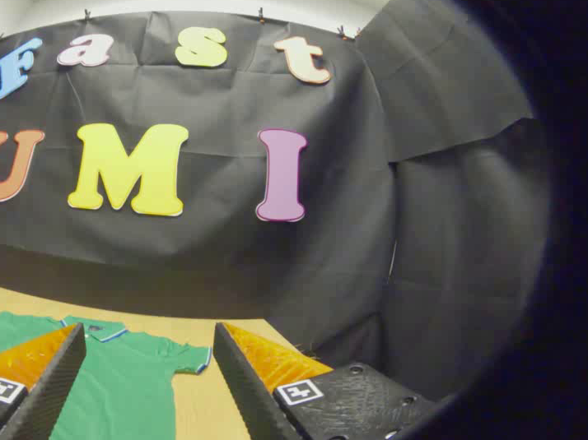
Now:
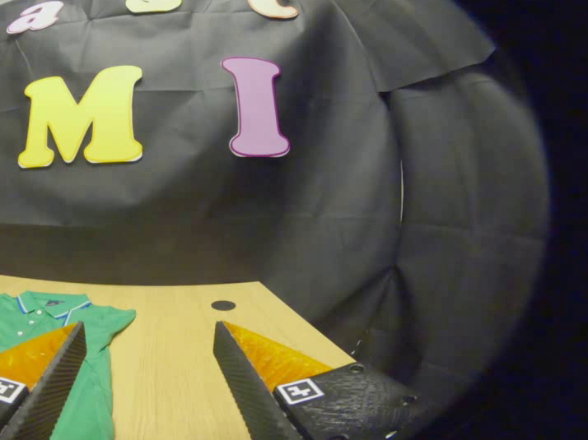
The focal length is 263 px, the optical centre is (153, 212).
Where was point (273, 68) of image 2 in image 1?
[302, 140]
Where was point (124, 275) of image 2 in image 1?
[153, 307]
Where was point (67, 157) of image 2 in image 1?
[116, 204]
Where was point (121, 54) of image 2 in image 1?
[169, 110]
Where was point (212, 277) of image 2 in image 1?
[227, 314]
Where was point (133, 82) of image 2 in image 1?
[180, 143]
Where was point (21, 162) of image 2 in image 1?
[71, 201]
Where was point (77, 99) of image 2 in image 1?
[128, 152]
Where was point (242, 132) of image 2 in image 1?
[267, 199]
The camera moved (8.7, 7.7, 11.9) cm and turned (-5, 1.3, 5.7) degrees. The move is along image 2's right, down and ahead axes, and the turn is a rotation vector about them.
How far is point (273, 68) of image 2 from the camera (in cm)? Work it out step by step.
Same point in image 1: (302, 140)
Lens distortion: too large to triangulate
Estimated depth ≈ 53.3 cm
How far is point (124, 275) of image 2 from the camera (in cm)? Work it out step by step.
Same point in image 1: (153, 307)
Lens distortion: too large to triangulate
Estimated depth ≈ 65.9 cm
